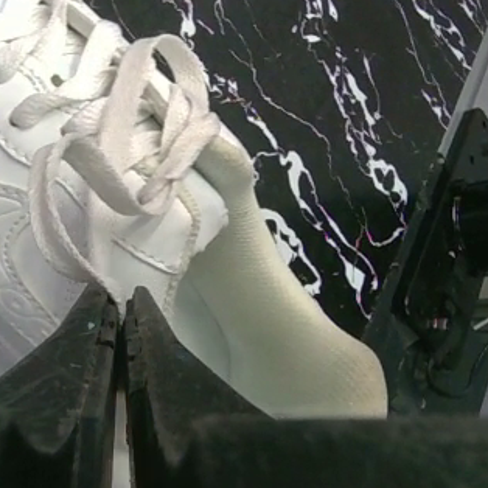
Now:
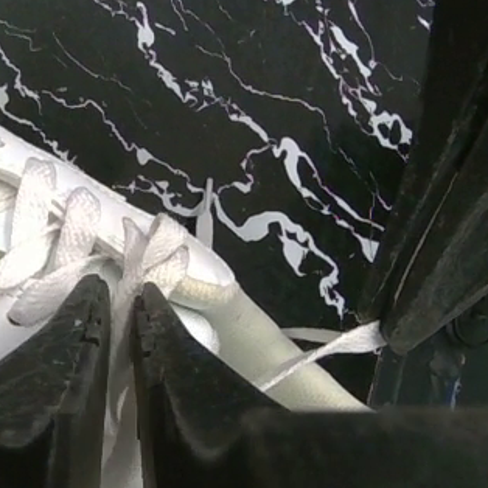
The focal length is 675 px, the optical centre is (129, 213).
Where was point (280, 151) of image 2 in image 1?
[286, 161]
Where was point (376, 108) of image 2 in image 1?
[375, 153]
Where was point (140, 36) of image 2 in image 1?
[183, 26]
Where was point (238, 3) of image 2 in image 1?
[270, 27]
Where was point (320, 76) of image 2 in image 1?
[330, 111]
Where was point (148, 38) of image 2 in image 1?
[190, 29]
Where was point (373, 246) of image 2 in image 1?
[356, 272]
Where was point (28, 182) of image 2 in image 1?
[99, 32]
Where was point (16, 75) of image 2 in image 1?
hidden
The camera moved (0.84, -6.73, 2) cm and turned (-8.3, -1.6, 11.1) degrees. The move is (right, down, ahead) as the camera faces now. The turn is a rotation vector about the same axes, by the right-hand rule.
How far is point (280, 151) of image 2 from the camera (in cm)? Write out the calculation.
Match in image 1: (286, 161)
Lens distortion: small
With the camera's turn undone = (286, 161) rotated by (8.3, 1.6, -11.1) degrees = (287, 28)
Shift in y = 28 - 151 = -123 px
Pixels from centre = 28 - 213 = -185 px
Depth = (focal length * move down - pixels from centre * move ahead) / shift = (675 * (-6.73) - (-185) * 2) / (-123) = (-4542.75 - (-370)) / (-123) = -4172.75 / (-123) = 33.9 cm
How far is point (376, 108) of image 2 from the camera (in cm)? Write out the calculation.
Match in image 1: (375, 153)
Lens distortion: small
With the camera's turn undone = (375, 153) rotated by (8.3, 1.6, -11.1) degrees = (377, 1)
Shift in y = 1 - 108 = -107 px
Pixels from centre = 1 - 213 = -212 px
Depth = (focal length * move down - pixels from centre * move ahead) / shift = (675 * (-6.73) - (-212) * 2) / (-107) = (-4542.75 - (-424)) / (-107) = -4118.75 / (-107) = 38.5 cm
